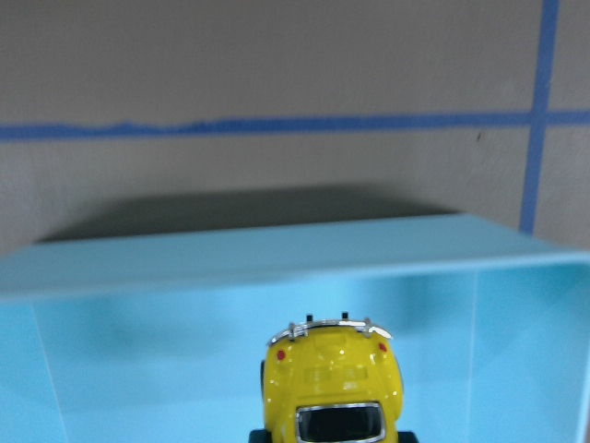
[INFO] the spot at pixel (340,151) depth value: 267 mm
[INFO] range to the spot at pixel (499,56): 259 mm
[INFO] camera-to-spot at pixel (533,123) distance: 271 mm
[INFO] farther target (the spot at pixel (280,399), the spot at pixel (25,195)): the spot at pixel (25,195)
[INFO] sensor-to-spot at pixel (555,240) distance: 294 mm
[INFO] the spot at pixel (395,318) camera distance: 298 mm
